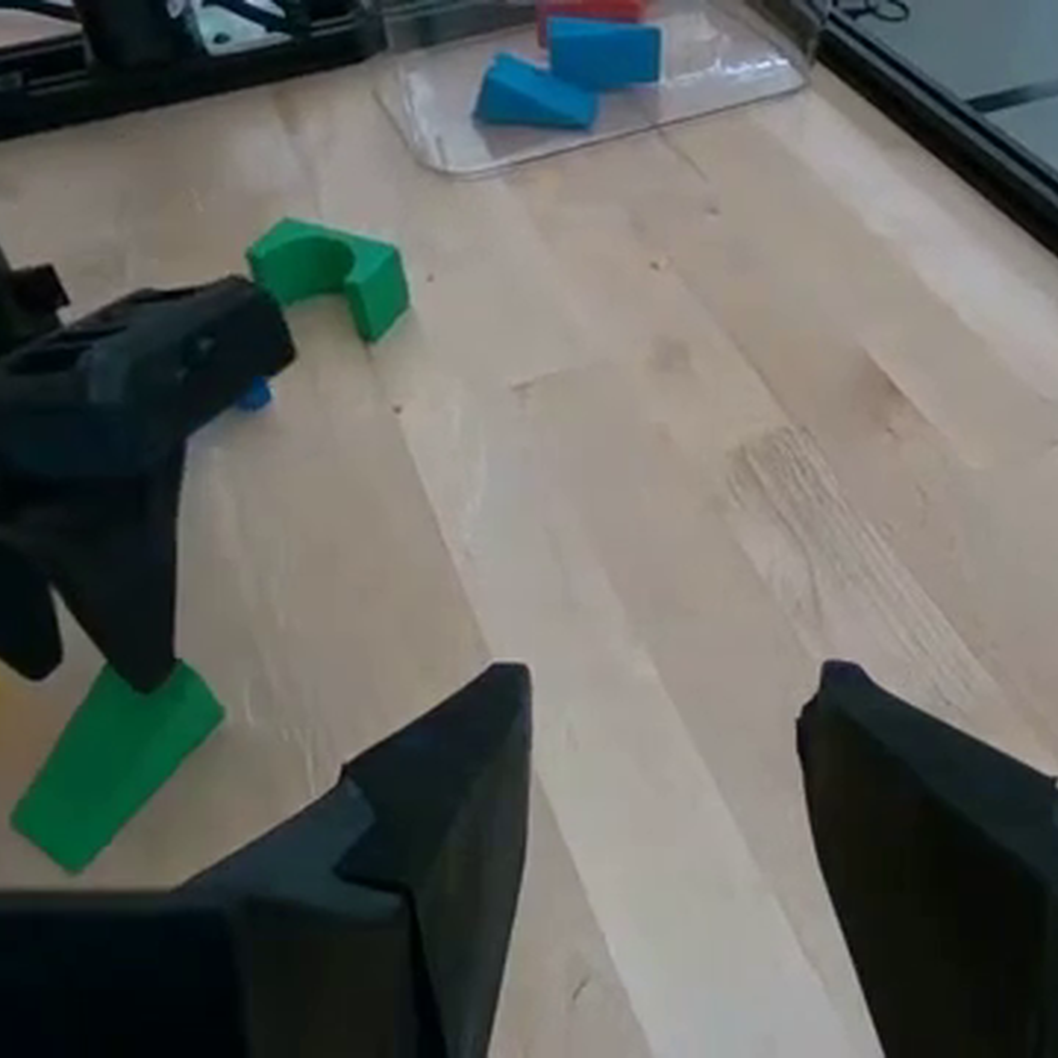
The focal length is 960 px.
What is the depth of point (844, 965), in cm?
24.3
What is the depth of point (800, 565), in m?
0.323
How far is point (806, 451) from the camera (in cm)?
35.5
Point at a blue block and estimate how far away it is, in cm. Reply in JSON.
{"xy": [527, 98], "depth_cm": 49.6}
